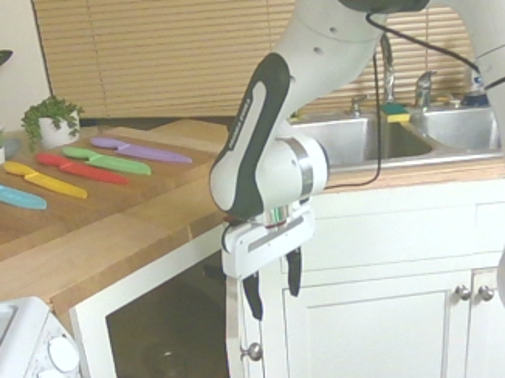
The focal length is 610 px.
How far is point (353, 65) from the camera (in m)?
0.729
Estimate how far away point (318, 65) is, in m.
0.720
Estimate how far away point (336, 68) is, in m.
0.724
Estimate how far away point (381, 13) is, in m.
0.683
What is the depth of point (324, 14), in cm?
68.4
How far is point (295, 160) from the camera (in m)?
0.872
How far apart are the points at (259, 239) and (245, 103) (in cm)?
28.9
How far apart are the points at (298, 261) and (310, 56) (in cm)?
46.6
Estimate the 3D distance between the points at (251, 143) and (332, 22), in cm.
18.6
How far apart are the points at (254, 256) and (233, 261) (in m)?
0.045
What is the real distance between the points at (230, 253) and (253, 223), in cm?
6.4
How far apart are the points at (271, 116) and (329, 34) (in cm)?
12.2
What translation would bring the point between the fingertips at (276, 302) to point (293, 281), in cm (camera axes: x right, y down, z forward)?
3.1, -3.7, 1.0
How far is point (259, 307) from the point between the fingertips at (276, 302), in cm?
5.6
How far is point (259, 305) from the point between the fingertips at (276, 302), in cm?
5.7
